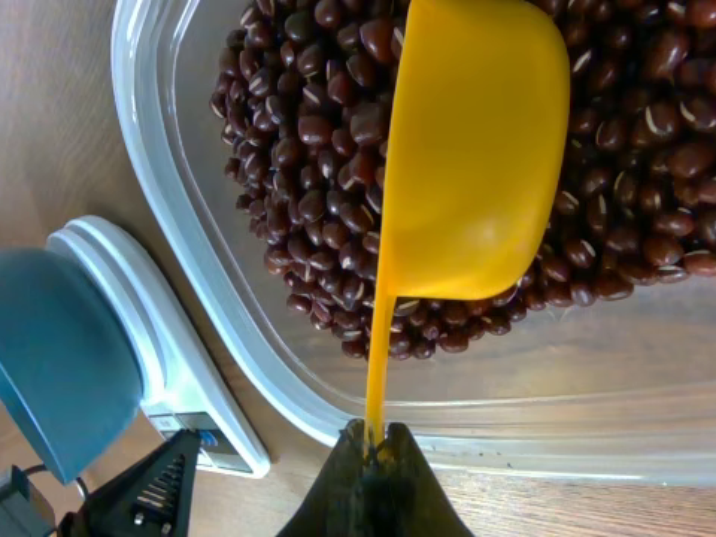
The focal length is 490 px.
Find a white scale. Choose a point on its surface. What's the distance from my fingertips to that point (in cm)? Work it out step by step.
Where the fingertips would meet: pixel (382, 445), depth ≈ 9.5 cm
White scale: pixel (187, 397), depth ≈ 33.5 cm
Forward = object depth − fingertip depth = 33.5 − 9.5 = 24.0 cm
Right of the fingertips ≈ -13.6 cm
Down from the fingertips ≈ 5.6 cm
Total distance = √(forward² + right² + down²) = √(24.0² + (-13.6)² + 5.6²) = 28.1 cm
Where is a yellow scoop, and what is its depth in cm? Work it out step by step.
Location: (482, 90)
Opposite edges: (384, 214), (542, 234)
Size in pixels = √((542 − 384)² + (234 − 214)²) = 159 px
Real size ≈ 3.0 cm
Distance from the camera = focal length × real size / size in pixels = 490 × 3.0 / 159 = 9.2 cm
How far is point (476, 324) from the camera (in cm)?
11.8
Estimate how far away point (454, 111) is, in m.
0.09
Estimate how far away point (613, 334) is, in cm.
14.3
